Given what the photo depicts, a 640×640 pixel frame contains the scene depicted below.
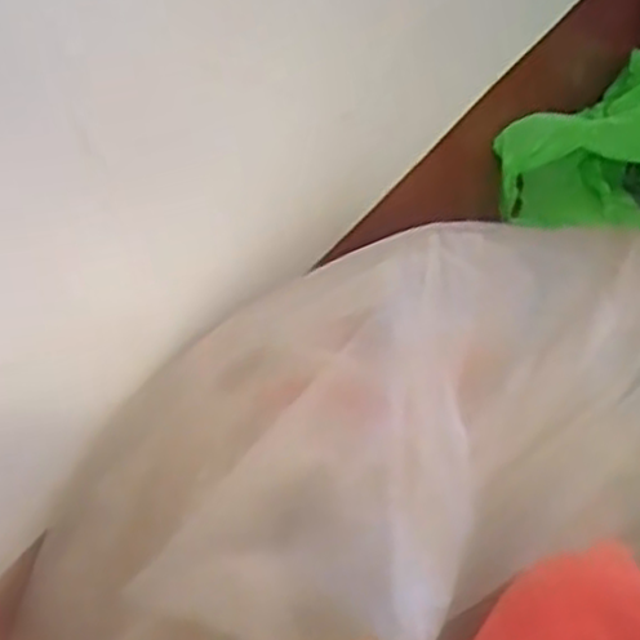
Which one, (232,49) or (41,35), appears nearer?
(41,35)

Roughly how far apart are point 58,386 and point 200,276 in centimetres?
11.8

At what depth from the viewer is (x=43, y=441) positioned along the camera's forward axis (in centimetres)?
56.6

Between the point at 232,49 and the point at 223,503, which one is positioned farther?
the point at 232,49

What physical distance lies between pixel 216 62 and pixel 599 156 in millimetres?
643

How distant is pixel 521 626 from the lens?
1.268 ft

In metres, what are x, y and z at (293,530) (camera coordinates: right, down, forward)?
(-0.012, 0.094, 0.415)

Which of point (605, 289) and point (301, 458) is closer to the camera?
point (301, 458)

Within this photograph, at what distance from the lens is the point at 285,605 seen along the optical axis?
39.4cm

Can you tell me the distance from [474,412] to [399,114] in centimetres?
38.4

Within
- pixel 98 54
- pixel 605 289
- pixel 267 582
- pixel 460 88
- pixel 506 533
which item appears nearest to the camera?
pixel 267 582

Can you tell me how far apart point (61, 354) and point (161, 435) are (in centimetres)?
7.7

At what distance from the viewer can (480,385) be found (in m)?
0.483

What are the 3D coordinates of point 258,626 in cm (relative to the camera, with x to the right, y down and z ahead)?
(-2.6, 12.9, 39.2)

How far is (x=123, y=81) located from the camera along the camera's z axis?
482 millimetres

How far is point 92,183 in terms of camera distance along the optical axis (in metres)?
0.535

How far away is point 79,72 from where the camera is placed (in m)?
0.452

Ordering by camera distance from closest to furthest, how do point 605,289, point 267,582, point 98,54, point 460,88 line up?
1. point 267,582
2. point 98,54
3. point 605,289
4. point 460,88

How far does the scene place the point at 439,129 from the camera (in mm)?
862

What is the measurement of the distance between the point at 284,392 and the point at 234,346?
3.77 inches

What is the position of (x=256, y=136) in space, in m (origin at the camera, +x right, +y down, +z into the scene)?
(-0.042, -0.121, 0.619)

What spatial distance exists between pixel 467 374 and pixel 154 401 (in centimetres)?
21.0

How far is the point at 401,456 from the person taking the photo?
44.0 centimetres
